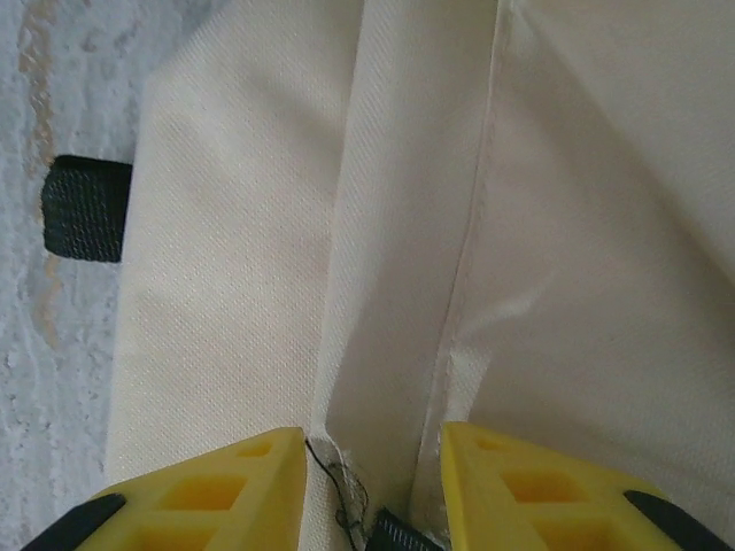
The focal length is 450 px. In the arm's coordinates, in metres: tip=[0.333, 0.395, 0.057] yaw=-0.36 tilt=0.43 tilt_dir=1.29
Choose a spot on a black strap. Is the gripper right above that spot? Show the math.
Black strap: pixel (85, 192)
Going straight down, the gripper lands at: (374, 439)
Offset right in the image ≈ -0.073 m
Offset up in the image ≈ 0.059 m
Image right, in the arm's axes = (cos(yaw), sin(yaw)) = (cos(-0.36), sin(-0.36)) = (0.936, -0.352)
Image up, in the arm's axes = (-sin(yaw), cos(yaw)) = (0.352, 0.936)
Move = offset right × image right + offset up × image up = -0.073 × (0.936, -0.352) + 0.059 × (0.352, 0.936) = (-0.048, 0.081) m
Target = tip + move = (0.333, 0.395) + (-0.048, 0.081) = (0.285, 0.476) m
Distance to move = √((-0.048)² + 0.081²) = 0.094 m
Lined up (within 0.02 m)? 0.094 ≥ 0.02, so no
